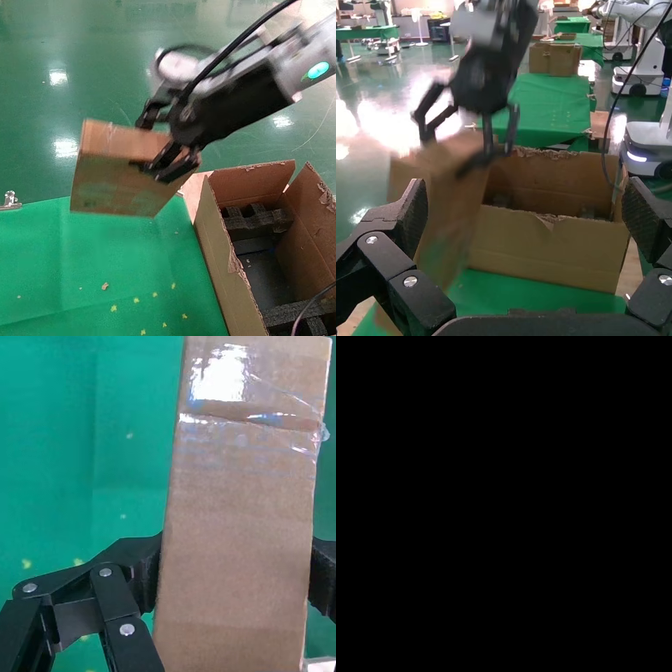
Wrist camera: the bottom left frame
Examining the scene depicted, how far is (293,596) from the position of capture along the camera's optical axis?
0.120 m

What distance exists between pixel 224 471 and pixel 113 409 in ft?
1.860

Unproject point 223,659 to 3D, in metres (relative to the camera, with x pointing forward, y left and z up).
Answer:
(0.121, -0.018, -0.051)

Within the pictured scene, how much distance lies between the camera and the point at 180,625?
0.124 metres

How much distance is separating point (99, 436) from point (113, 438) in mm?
24

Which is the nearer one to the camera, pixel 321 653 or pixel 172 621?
pixel 172 621

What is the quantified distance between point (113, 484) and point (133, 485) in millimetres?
31

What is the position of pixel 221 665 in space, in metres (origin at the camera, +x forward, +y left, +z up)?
(0.121, -0.018, -0.053)

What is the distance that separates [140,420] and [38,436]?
16.6cm

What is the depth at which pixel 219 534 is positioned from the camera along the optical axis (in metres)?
0.124

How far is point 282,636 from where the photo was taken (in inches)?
4.70

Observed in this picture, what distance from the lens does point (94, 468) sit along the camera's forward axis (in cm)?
62.3

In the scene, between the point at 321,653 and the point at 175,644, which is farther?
the point at 321,653

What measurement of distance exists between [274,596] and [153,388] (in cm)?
61.0

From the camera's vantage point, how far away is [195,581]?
0.124m

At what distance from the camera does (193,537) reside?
12.5cm

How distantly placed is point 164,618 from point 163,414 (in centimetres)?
57.3

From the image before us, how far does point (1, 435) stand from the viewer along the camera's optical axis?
633mm

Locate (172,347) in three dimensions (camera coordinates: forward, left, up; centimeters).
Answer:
(71.1, -1.0, 29.4)

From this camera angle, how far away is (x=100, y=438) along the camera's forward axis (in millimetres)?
641

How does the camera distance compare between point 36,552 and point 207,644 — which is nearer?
point 207,644
